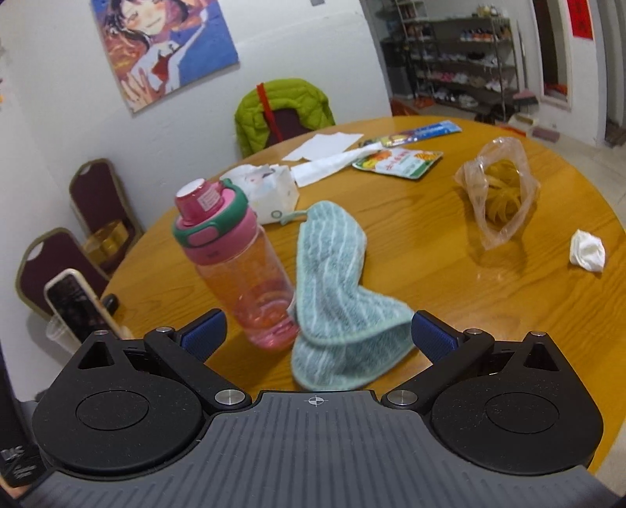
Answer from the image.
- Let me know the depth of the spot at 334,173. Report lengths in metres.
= 0.576
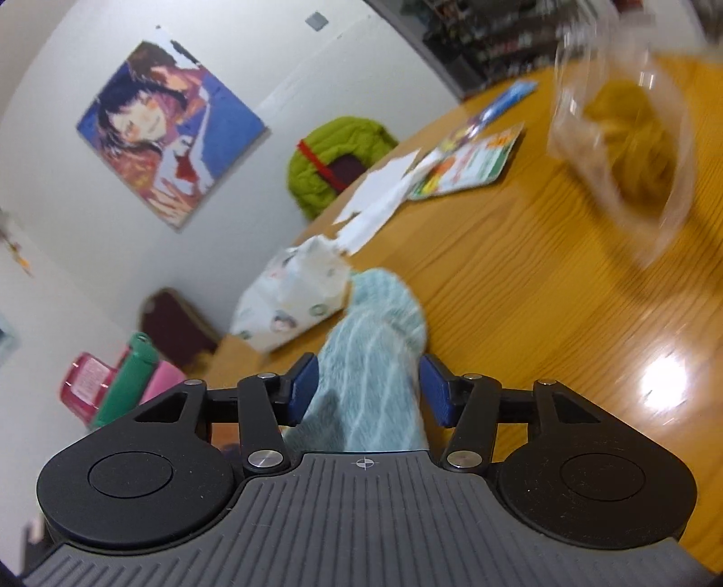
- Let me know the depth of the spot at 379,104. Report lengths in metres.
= 1.508
